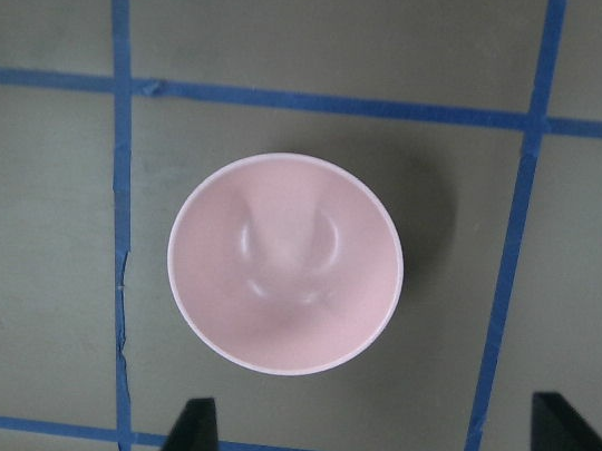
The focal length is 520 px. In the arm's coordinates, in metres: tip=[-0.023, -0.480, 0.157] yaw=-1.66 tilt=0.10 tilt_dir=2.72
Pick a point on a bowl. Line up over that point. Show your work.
Bowl: at (287, 264)
Going straight down, the gripper lands at: (363, 276)
Offset right in the image ≈ -0.046 m
Offset up in the image ≈ 0.001 m
Image right, in the arm's axes = (cos(yaw), sin(yaw)) = (cos(-1.66), sin(-1.66)) = (-0.089, -0.996)
Image up, in the arm's axes = (-sin(yaw), cos(yaw)) = (0.996, -0.089)
Move = offset right × image right + offset up × image up = -0.046 × (-0.089, -0.996) + 0.001 × (0.996, -0.089) = (0.005, 0.046) m
Target = tip + move = (-0.023, -0.480) + (0.005, 0.046) = (-0.018, -0.434) m
Distance to move = √(0.005² + 0.046²) = 0.046 m
Already lined up (within 0.02 m)? 0.046 ≥ 0.02, so no
